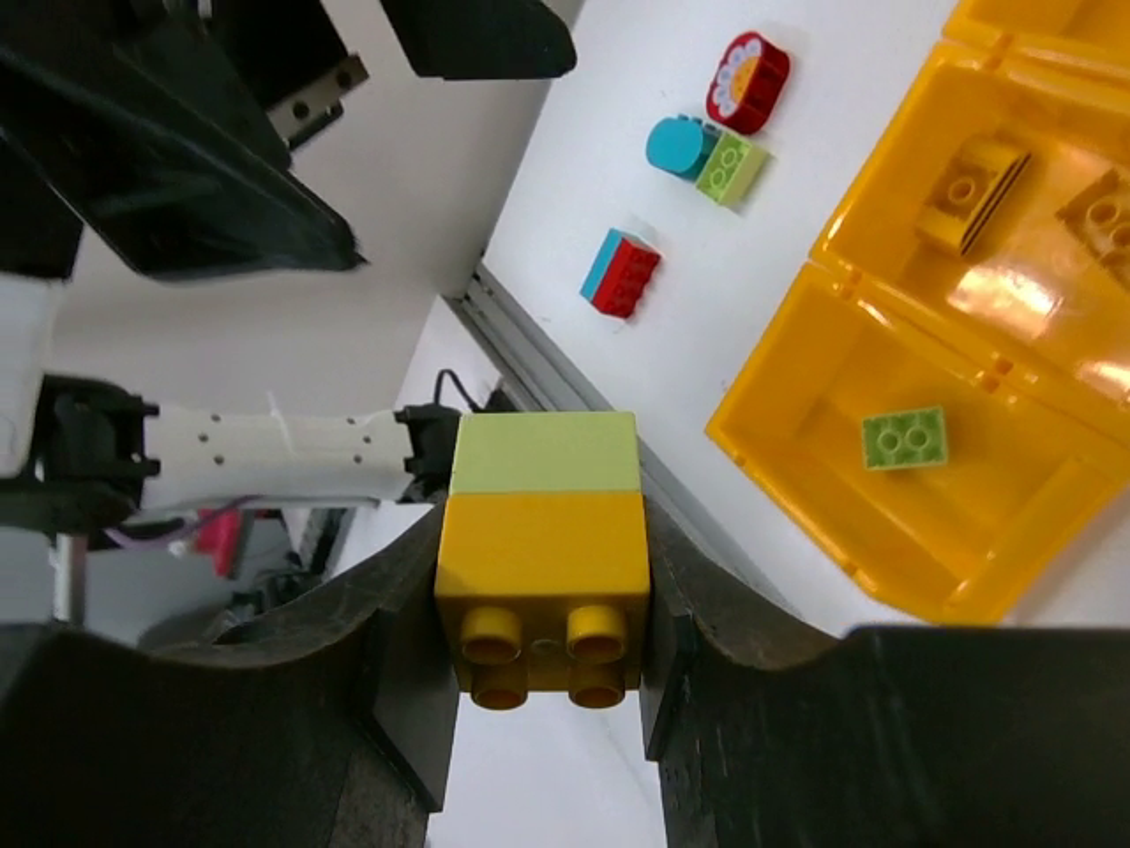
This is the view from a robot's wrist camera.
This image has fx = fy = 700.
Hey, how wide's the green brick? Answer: 45 millimeters
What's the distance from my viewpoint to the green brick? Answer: 387 millimeters
